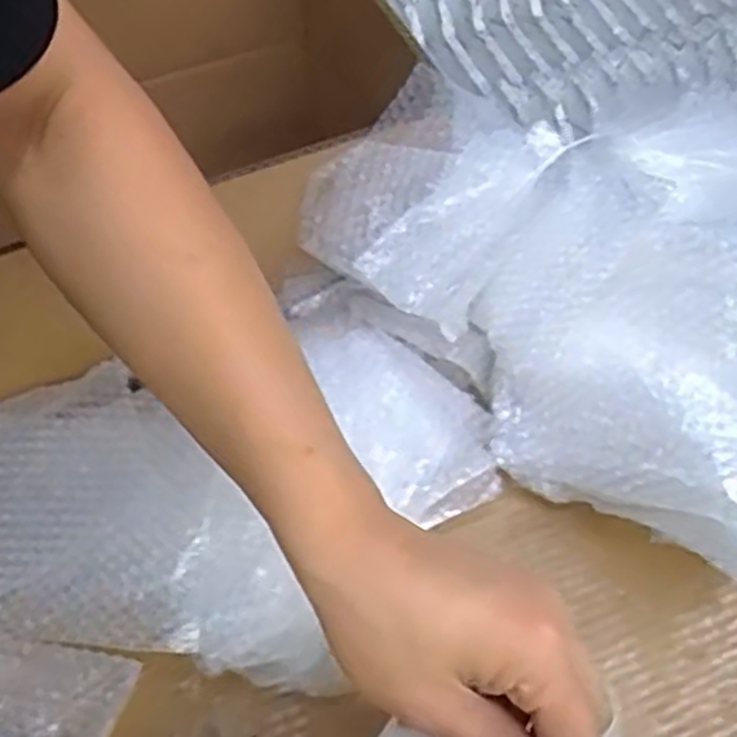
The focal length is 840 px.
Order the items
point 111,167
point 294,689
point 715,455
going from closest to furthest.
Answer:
point 111,167
point 715,455
point 294,689

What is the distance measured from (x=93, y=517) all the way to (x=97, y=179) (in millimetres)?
206

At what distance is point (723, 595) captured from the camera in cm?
46.4

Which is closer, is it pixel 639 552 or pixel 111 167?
pixel 111 167

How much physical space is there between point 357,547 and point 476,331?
23.3 centimetres

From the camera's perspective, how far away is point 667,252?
435 millimetres

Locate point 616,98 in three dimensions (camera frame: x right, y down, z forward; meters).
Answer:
(0.228, -0.248, 0.745)

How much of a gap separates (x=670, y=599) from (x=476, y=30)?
0.60 meters

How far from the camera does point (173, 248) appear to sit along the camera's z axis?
0.32 metres

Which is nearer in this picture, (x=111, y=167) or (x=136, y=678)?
(x=111, y=167)

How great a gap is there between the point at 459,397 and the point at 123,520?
7.37 inches

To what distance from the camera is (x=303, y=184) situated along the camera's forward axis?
0.47 meters

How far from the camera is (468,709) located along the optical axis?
29.7 centimetres

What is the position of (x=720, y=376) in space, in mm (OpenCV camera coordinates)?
(175, 3, 411)

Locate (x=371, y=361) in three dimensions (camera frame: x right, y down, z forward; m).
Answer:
(0.002, -0.006, 0.494)

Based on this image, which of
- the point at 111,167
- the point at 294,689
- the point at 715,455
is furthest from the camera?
the point at 294,689

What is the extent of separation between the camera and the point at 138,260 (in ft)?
1.07

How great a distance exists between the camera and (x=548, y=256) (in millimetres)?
437

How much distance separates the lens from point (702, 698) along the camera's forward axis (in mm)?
445

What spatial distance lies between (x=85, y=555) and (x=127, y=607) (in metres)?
0.04

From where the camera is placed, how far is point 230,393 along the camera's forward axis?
0.32 meters

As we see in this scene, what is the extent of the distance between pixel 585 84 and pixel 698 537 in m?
0.49

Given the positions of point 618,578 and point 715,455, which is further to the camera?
point 618,578
